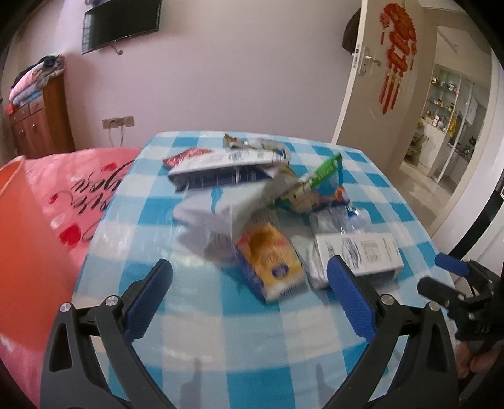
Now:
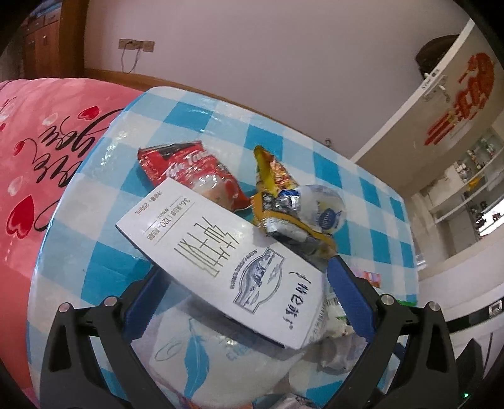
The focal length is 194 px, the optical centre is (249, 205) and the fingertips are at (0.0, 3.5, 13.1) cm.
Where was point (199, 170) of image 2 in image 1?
[198, 155]
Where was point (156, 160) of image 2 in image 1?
[174, 158]
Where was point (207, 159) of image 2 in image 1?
[200, 150]
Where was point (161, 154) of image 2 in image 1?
[175, 157]
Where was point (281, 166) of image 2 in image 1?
[240, 140]
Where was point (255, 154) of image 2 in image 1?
[224, 139]
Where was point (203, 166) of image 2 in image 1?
[199, 153]
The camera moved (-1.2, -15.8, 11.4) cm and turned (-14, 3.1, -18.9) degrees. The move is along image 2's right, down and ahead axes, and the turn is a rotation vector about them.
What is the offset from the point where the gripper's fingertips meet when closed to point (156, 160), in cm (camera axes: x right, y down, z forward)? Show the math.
Match in image 1: (174, 158)
Lens distortion: too large to triangulate
Depth by eye ≈ 16.9 cm
Right of the camera ≈ -9.0 cm
Down from the camera ≈ -4.4 cm
Offset = (right, down, depth) - fingertips = (-9.0, -4.4, 16.9) - (0.0, 3.5, 13.1) = (-9.0, -7.9, 3.8) cm
Between the fingers? no
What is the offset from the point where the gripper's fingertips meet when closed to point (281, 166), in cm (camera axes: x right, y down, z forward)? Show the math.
Match in image 1: (240, 140)
Lens distortion: small
Corrected for the turn = (240, 140) rotated by (14, -3.1, 18.9) degrees = (261, 81)
Parallax in y = 81 - 166 = -85 px
Pixels from centre = 81 - 205 = -124 px
Depth = (focal length × move down - pixels from centre × move ahead) / parallax = (194 × (-15.8) - (-124) × 11.4) / (-85) = (-3065.2 - (-1413.6)) / (-85) = -1651.6 / (-85) = 19.4 cm
Right of the camera ≈ 3.4 cm
Down from the camera ≈ -4.1 cm
Offset = (right, down, depth) - fingertips = (3.4, -4.1, 19.4) - (0.0, 3.5, 13.1) = (3.4, -7.6, 6.3) cm
Between the fingers? no
